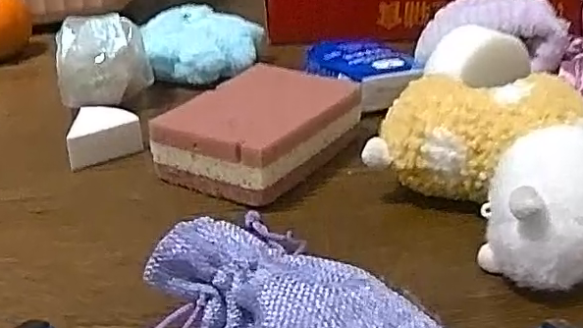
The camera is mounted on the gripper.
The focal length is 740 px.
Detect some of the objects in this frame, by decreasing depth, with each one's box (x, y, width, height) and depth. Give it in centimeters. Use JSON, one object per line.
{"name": "blue fluffy scrunchie", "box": [141, 5, 124, 82], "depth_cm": 49.0}
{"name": "blue tissue pack", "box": [305, 40, 115, 73], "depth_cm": 44.0}
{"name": "white triangular block", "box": [67, 107, 78, 65], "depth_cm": 39.0}
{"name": "red sponge block", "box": [149, 64, 212, 143], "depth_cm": 34.1}

